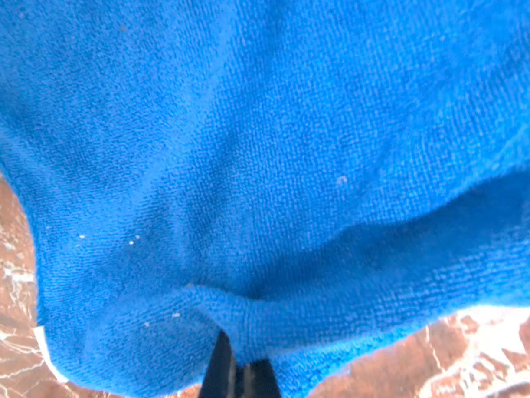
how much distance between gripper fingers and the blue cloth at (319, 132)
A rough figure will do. 7 centimeters
